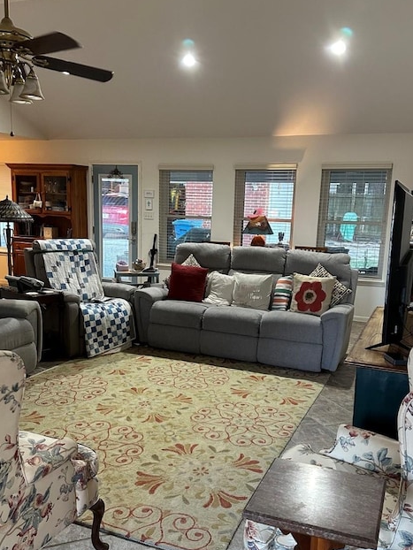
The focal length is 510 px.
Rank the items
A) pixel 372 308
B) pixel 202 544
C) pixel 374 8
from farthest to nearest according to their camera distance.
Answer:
pixel 372 308
pixel 374 8
pixel 202 544

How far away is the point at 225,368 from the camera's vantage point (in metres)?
4.48

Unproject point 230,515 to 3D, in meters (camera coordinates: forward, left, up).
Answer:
(2.32, -0.11, -1.13)

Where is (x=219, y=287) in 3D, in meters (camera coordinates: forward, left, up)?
(5.12, -0.13, -0.13)

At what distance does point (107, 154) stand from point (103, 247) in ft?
4.63

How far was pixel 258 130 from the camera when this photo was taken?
676cm

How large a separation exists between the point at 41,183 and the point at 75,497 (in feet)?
21.9

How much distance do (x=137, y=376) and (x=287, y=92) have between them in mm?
3818

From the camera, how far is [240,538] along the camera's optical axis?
2.16 m

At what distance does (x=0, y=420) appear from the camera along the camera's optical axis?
1.41m

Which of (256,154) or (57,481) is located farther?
(256,154)

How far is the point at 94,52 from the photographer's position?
19.4ft

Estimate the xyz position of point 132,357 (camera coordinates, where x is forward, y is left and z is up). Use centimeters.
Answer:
(469, 69, -77)

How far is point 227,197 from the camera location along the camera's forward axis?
7.10 m

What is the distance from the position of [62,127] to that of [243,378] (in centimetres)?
533

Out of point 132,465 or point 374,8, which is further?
point 374,8

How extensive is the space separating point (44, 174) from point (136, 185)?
4.77 feet

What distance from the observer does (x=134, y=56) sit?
5.95 meters

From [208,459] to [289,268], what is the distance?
266cm

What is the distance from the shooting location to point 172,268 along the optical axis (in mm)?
5246

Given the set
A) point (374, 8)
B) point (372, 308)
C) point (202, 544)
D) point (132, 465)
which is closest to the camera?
point (202, 544)

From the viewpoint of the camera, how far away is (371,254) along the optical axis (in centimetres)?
654

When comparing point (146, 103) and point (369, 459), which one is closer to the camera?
point (369, 459)
